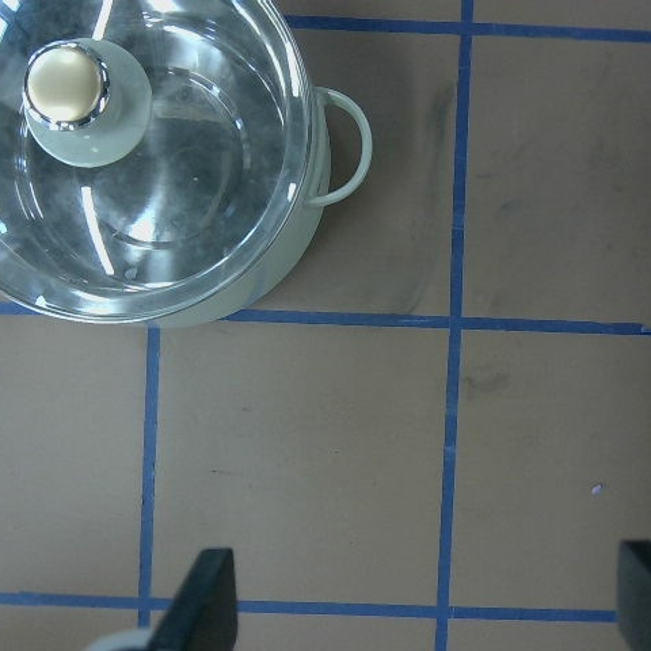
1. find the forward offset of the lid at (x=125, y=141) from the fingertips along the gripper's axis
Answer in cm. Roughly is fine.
19cm
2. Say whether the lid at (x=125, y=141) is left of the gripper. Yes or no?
Yes
